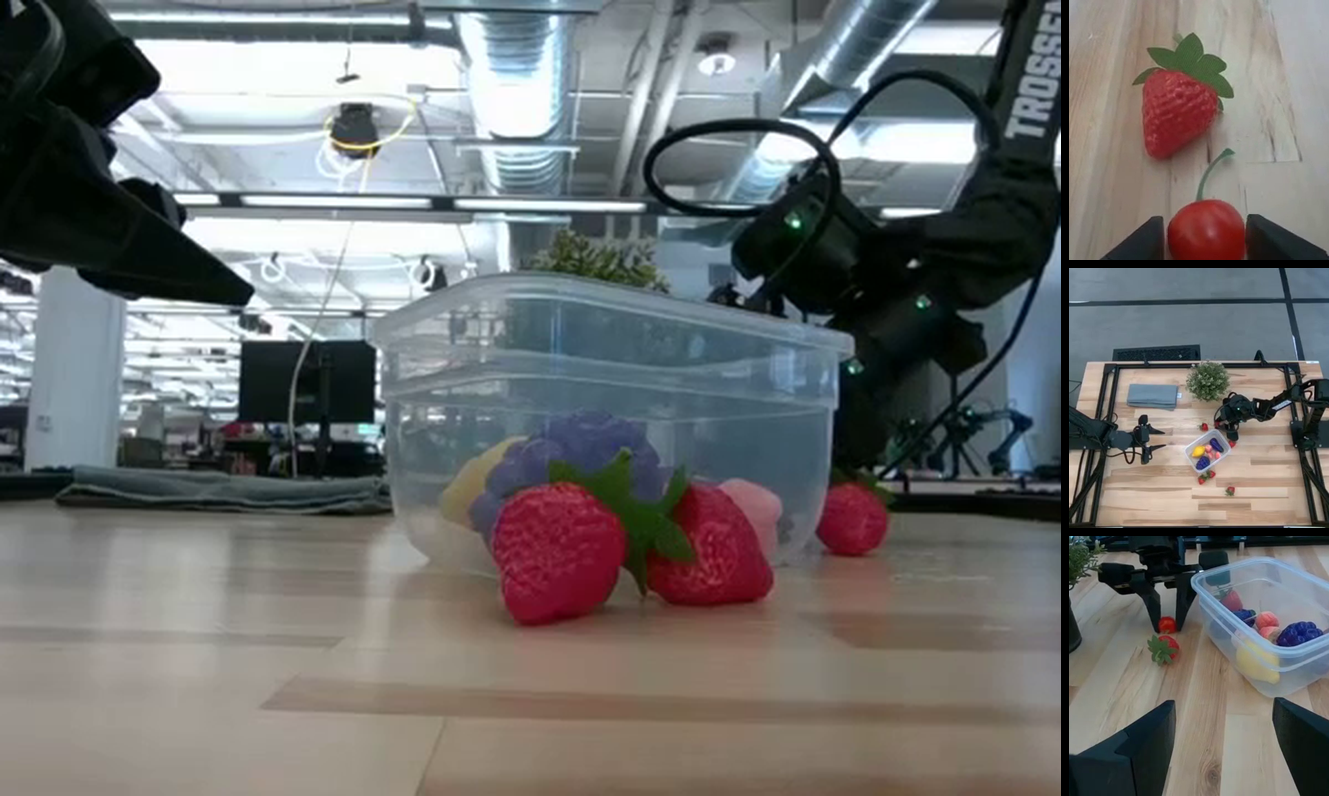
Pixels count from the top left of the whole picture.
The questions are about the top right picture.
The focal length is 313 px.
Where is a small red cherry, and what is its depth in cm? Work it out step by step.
Location: (1206, 242)
Edge pixels: (1167, 226), (1240, 215)
Apparent span = sqrt((1240 - 1167)**2 + (226 - 215)**2) = 74 px
True span ~ 2.3 cm
Distance = focal length * true span / apparent span = 313 * 2.3 / 74 = 9.7 cm
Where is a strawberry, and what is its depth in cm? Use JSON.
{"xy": [1180, 100], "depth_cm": 11.6}
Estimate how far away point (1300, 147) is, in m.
0.128
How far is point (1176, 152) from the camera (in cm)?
13.3
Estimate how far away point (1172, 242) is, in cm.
9.9
